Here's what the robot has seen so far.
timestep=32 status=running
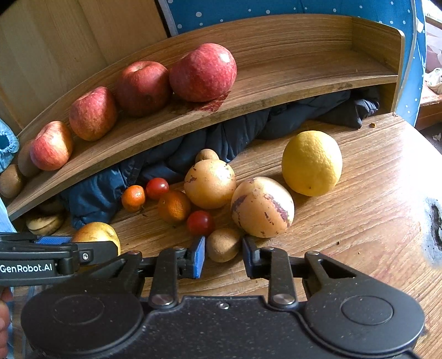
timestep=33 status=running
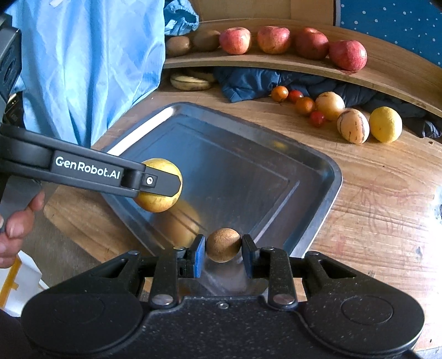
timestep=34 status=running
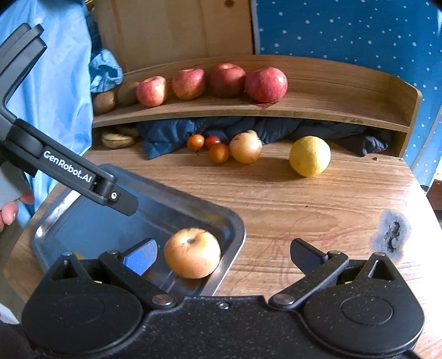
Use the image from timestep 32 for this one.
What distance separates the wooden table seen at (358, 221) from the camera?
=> Maybe 153 mm.
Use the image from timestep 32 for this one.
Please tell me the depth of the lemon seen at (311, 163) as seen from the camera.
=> Depth: 150 mm.
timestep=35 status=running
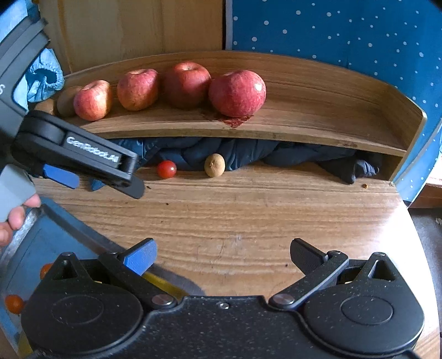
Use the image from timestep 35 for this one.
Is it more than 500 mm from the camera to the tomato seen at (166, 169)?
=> no
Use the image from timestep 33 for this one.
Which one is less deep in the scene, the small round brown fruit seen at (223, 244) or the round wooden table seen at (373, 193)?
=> That's the small round brown fruit.
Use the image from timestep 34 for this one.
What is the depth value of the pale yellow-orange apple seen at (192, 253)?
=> About 165 mm from the camera.
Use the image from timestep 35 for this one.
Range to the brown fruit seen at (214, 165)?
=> Close to 252 mm.
